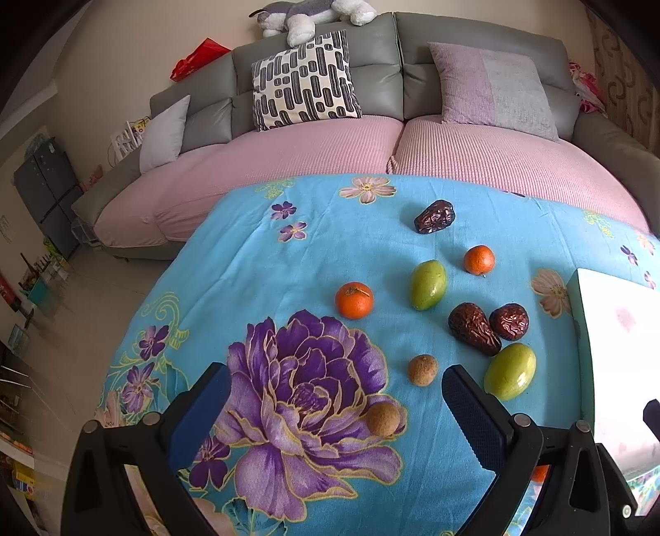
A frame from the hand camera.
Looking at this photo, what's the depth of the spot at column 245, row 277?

297 millimeters

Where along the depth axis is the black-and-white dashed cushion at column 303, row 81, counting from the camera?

625 millimeters

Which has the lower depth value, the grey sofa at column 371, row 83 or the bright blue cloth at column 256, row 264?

The bright blue cloth

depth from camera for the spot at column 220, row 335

247 millimeters

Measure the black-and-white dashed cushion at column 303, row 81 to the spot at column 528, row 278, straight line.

857 millimeters

